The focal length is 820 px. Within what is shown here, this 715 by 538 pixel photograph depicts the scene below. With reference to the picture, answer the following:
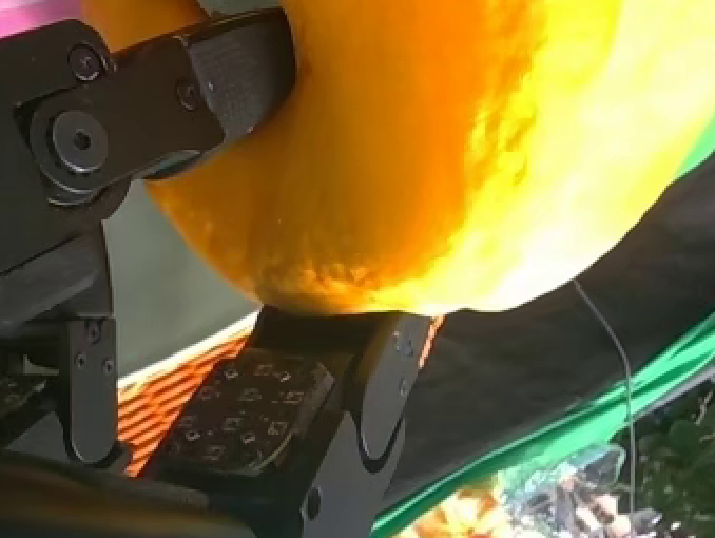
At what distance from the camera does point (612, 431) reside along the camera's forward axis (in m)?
0.967

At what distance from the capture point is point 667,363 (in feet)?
3.079

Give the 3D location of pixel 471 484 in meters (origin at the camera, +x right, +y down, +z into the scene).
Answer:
(0.119, 0.228, 0.868)

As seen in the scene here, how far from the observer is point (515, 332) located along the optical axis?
909mm

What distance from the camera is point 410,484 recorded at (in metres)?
0.832

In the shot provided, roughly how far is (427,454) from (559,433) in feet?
0.538

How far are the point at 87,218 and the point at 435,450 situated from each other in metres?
0.797

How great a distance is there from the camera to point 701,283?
0.955m

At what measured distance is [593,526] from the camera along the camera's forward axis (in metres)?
0.922

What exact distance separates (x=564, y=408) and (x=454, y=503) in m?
0.156

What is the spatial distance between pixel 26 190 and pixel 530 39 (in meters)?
0.054

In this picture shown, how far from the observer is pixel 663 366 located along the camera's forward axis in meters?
0.939

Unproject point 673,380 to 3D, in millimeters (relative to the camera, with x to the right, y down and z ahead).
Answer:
(364, 131, 980)

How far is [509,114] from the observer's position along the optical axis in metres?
0.092

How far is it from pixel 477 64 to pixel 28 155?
0.048 meters

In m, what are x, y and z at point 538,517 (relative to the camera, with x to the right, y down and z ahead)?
(0.195, 0.270, 0.891)

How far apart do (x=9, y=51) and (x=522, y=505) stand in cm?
88.5

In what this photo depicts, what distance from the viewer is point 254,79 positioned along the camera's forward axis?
10.1 centimetres
